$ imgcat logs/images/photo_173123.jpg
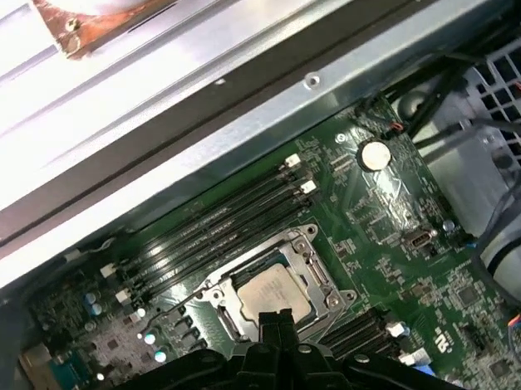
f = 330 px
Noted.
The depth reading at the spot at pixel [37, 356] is 21.4 cm.
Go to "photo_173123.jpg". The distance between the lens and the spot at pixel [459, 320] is 23.9 cm.
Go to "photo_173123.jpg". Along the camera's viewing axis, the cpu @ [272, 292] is 23.0 cm out.
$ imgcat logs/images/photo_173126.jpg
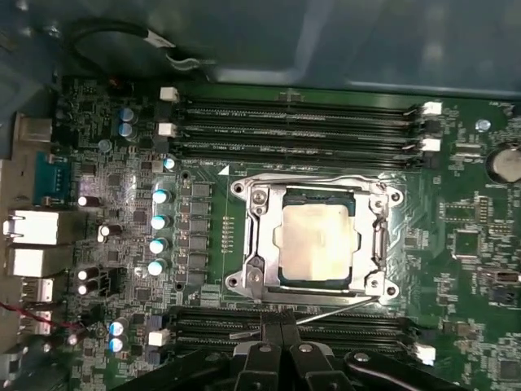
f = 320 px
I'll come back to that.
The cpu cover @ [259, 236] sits 18.6 cm from the camera.
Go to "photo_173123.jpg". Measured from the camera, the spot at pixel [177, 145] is 8.9 cm away.
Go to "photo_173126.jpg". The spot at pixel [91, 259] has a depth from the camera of 19.1 cm.
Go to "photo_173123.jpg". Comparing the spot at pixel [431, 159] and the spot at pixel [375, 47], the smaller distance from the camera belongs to the spot at pixel [375, 47].
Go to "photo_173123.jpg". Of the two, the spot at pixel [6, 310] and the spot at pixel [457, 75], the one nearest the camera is the spot at pixel [6, 310].
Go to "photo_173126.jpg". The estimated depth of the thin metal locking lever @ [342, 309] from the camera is 18.9 cm.
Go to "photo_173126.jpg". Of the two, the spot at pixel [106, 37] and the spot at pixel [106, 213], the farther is the spot at pixel [106, 213].
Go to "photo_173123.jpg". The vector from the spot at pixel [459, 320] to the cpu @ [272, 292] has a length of 14.0 cm.
